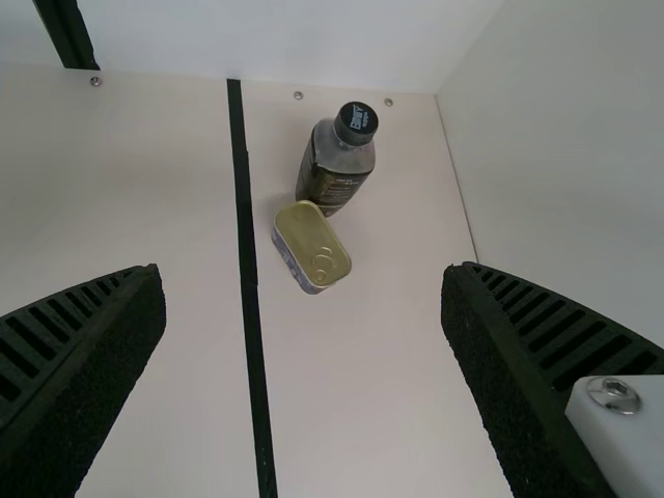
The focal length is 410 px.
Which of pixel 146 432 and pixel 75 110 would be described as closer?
pixel 146 432

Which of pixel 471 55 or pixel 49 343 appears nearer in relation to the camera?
pixel 49 343

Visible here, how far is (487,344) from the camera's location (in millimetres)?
85

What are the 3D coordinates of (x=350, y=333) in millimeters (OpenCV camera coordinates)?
(20, 100, 478)

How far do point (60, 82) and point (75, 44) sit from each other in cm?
5.1

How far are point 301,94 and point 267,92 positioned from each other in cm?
4.9

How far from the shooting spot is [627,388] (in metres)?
0.06

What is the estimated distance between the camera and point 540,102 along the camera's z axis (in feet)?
1.50

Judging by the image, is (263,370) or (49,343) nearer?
(49,343)

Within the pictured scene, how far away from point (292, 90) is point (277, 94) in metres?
0.02

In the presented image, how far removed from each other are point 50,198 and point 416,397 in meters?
0.47

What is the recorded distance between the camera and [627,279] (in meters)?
0.37

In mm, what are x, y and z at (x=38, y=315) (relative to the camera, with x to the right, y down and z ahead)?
(-62, 14, 86)

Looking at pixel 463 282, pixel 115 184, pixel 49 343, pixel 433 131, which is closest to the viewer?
pixel 49 343

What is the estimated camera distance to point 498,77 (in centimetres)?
51.7

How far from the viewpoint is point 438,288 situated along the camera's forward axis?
53.2cm

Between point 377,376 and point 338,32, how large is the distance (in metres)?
0.42

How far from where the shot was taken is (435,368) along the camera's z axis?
49.2 cm

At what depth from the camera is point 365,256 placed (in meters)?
0.52

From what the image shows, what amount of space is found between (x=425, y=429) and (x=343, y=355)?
0.12m

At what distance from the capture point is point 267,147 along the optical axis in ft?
1.76

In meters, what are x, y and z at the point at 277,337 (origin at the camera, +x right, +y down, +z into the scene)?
(-0.061, 0.099, 0.454)

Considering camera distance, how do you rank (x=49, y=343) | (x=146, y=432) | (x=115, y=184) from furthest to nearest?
(x=115, y=184), (x=146, y=432), (x=49, y=343)
